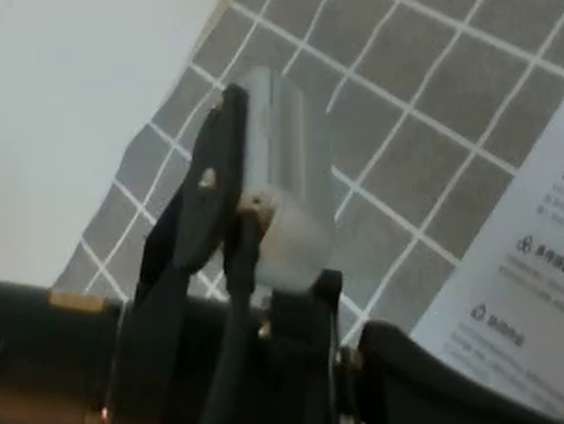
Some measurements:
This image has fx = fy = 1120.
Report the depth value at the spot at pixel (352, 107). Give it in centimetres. 45.6
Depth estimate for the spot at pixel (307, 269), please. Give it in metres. 0.272
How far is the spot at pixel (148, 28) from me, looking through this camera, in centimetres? 60.6
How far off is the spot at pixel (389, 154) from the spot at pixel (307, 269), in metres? 0.168
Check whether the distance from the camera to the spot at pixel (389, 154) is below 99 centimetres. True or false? true
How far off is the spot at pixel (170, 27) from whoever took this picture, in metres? 0.589
